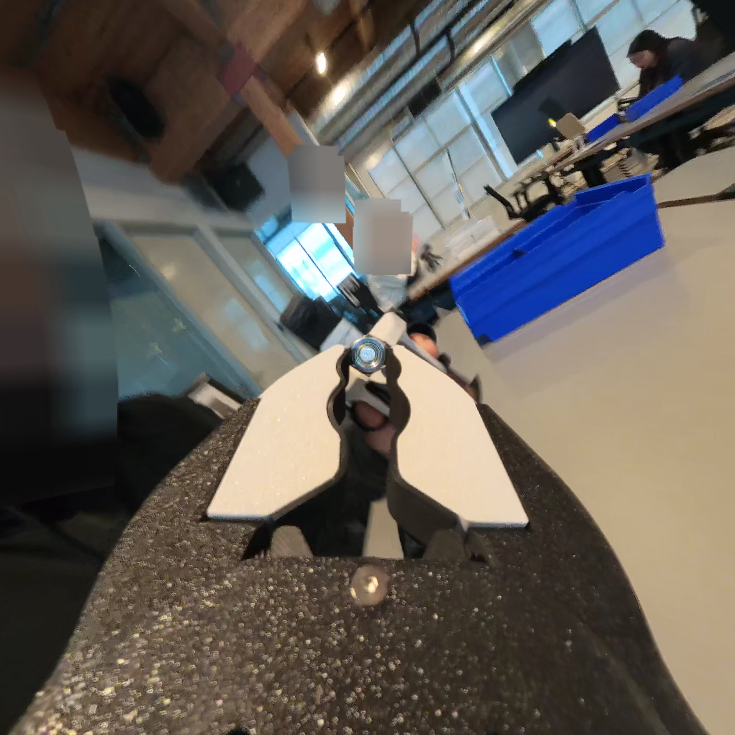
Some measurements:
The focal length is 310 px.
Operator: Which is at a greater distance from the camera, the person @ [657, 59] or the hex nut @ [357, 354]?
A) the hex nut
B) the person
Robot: B
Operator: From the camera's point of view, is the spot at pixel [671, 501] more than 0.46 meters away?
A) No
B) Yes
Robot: A
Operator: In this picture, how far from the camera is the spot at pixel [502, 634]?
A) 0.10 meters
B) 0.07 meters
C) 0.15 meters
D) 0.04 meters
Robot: D
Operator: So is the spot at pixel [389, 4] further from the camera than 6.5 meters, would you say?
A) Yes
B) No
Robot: B
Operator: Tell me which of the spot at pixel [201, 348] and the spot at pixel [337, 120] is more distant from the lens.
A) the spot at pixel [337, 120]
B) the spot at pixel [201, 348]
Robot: A
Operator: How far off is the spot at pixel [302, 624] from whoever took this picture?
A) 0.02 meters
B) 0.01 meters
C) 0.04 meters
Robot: C
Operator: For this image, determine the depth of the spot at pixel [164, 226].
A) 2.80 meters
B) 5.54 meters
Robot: A
